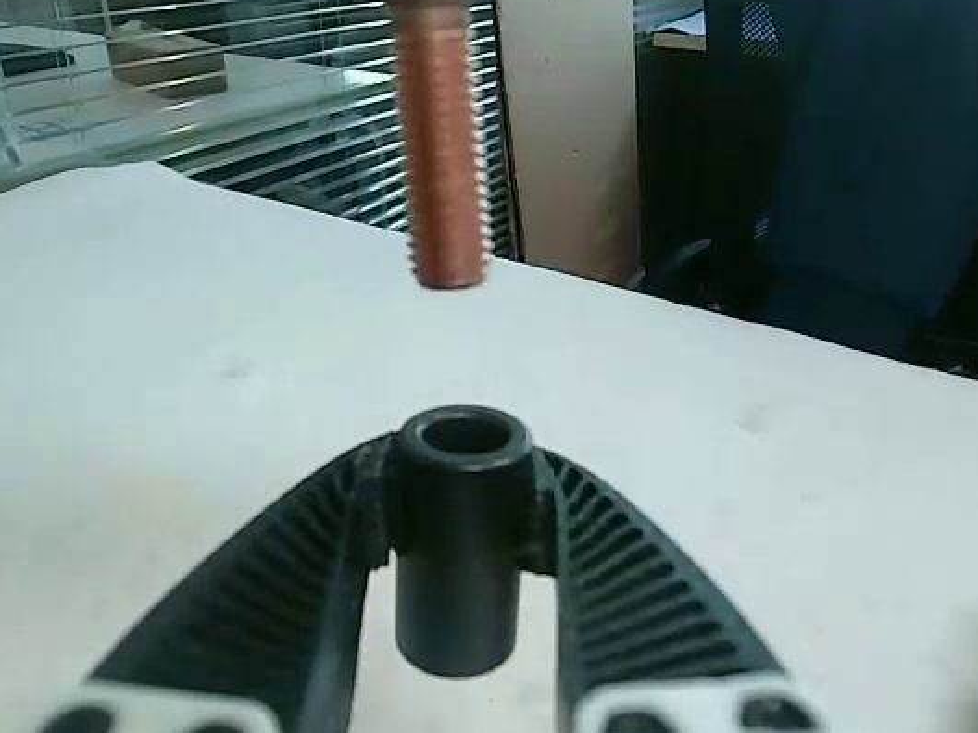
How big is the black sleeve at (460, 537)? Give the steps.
Real size ≈ 4.2 cm
Endpoints: (446, 677), (474, 408)
Size in pixels = √((474 - 446)² + (677 - 408)²) = 270 px
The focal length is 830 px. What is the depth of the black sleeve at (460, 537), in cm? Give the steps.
Distance from the camera = focal length · real size / size in pixels = 830 · 4.2 / 270 = 12.9 cm
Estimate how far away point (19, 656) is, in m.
0.262
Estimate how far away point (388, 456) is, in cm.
12.6
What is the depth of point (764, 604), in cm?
28.7
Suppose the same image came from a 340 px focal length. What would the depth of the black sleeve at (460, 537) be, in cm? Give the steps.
Distance from the camera = focal length · real size / size in pixels = 340 · 4.2 / 270 = 5.3 cm
